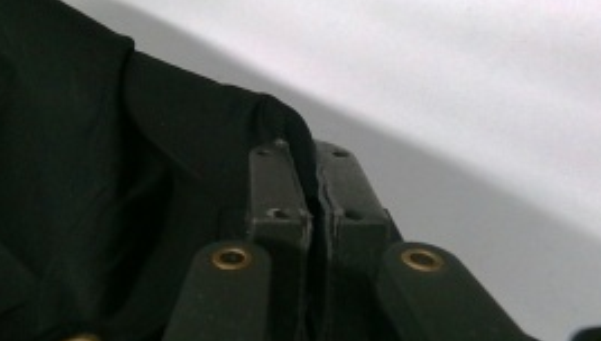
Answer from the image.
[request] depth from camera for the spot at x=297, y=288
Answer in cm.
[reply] 8.0 cm
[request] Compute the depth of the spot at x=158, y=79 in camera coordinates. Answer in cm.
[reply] 15.7 cm
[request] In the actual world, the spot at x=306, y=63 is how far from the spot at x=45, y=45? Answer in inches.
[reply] 3.6 in
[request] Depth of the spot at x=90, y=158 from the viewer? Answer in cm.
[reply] 15.6 cm
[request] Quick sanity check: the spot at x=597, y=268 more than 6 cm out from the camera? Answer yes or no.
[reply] Yes
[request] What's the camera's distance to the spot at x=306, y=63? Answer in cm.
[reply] 18.1 cm
